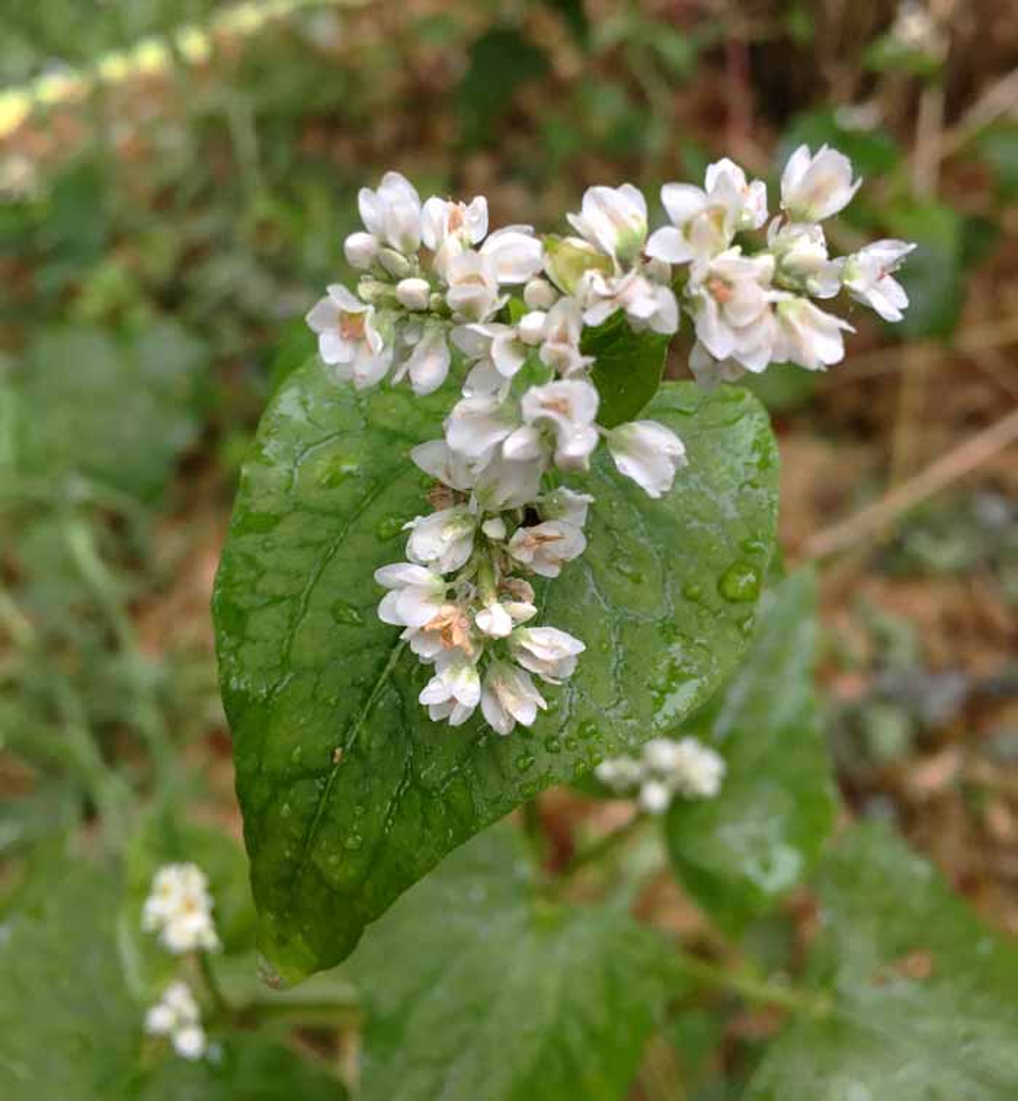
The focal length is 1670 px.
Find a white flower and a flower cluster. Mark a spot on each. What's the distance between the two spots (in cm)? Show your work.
White flower: at (735, 307), depth ≈ 9.6 cm
Flower cluster: at (551, 378), depth ≈ 10.1 cm
Gap in the image plane ≈ 1.1 cm
Depth gap = 10.1 − 9.6 = 0.5 cm
Straight-line distance = √(gap in the image plane² + depth gap²) = √(1.1² + 0.5²) = 1.2 cm
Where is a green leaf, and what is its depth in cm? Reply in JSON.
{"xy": [362, 685], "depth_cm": 10.4}
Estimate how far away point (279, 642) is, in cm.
10.5
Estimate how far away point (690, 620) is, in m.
0.11
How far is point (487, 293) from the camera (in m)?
0.10
